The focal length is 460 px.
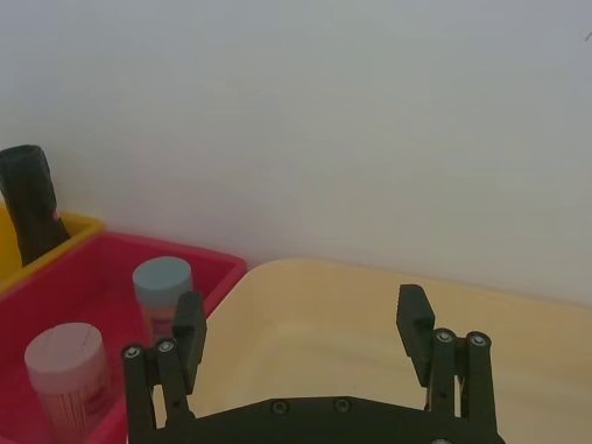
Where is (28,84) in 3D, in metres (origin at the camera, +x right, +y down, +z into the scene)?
(-0.279, -0.143, 0.464)

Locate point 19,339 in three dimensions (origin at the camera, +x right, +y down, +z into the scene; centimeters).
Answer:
(-24.4, 10.4, 39.4)

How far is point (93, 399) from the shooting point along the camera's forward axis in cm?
30.6

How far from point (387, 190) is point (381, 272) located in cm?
7.3

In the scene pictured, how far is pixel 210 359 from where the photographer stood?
1.150 ft

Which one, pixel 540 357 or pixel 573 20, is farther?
pixel 540 357

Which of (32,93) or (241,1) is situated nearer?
(241,1)

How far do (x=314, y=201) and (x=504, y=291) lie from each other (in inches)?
7.20

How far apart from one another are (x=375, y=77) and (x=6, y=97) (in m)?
0.396

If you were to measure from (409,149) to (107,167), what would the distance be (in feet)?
1.025

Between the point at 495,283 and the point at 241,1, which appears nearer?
the point at 241,1

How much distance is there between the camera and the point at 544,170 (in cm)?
34.1

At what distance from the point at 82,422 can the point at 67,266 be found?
0.580ft

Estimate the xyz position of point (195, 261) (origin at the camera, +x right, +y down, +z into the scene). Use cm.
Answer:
(-9.9, 3.9, 44.6)

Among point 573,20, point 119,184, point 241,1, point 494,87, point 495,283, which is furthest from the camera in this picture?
point 119,184

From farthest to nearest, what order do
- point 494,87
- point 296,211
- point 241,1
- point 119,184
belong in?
1. point 119,184
2. point 296,211
3. point 241,1
4. point 494,87

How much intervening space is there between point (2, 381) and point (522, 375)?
0.439 m

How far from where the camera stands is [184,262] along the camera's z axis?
40.0 centimetres

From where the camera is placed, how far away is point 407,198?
39.2 centimetres

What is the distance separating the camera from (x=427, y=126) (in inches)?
14.07

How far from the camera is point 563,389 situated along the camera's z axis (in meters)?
0.379

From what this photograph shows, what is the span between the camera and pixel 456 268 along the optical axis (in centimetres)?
40.4

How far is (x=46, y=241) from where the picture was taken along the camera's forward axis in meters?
0.453
